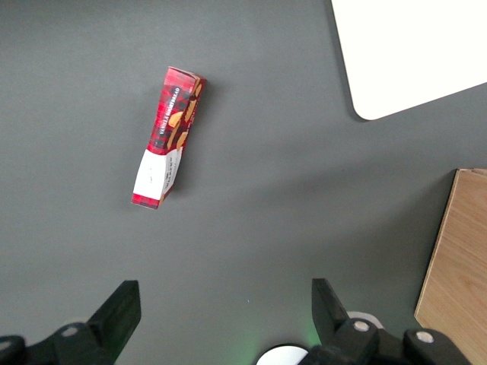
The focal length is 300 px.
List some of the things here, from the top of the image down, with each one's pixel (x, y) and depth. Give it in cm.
- white board: [399, 55]; 48.8 cm
- red snack box: [181, 91]; 42.7 cm

